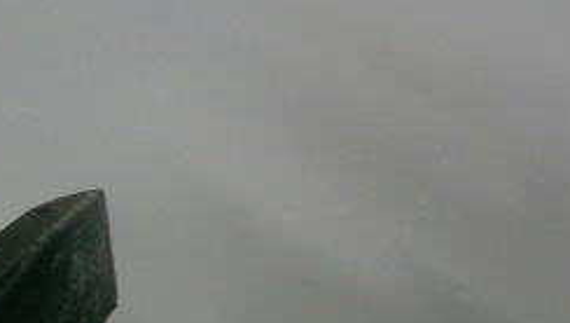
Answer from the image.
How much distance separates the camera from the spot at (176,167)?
Looks like 14.5 centimeters.

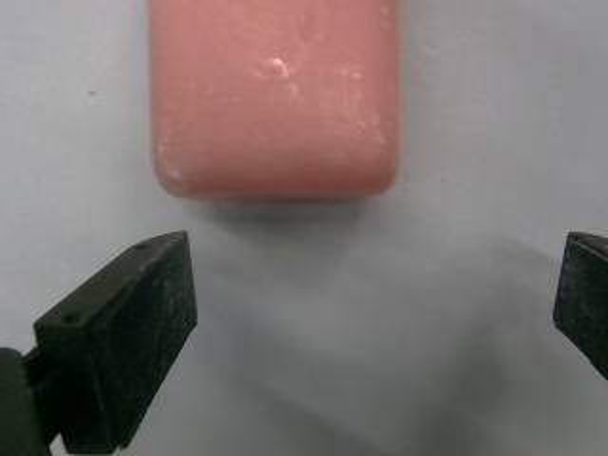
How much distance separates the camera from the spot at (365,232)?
Looks like 11.1 centimeters.

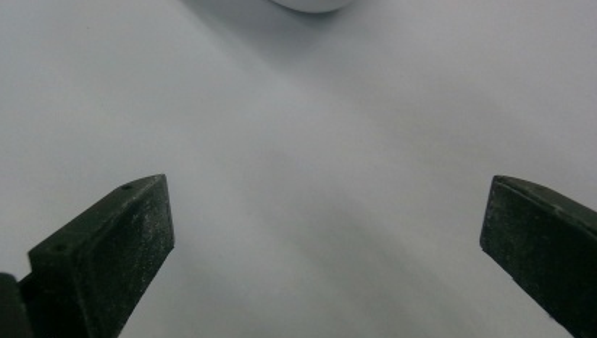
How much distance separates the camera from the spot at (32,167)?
Looks like 15.7 centimeters.

